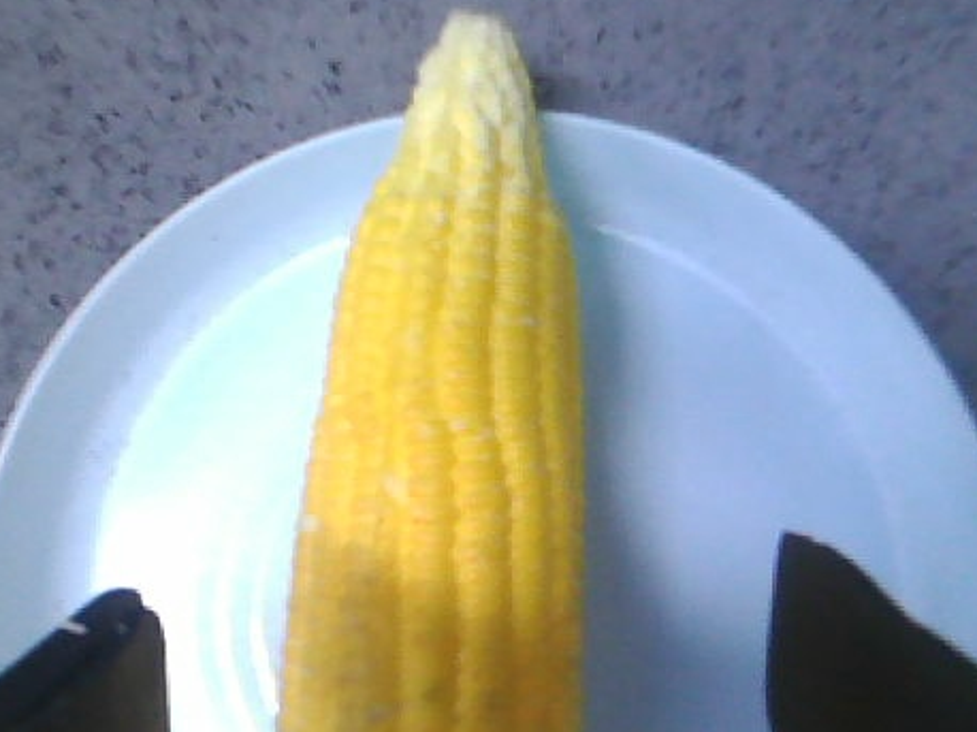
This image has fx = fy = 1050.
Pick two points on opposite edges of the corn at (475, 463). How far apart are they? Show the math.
Physical span: about 4.4 cm
Edges: (312, 457), (580, 468)
Span in the image = sqrt((580 - 312)^2 + (468 - 457)^2) = 268 px
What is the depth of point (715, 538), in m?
0.20
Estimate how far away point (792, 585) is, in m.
0.11
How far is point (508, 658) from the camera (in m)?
0.16
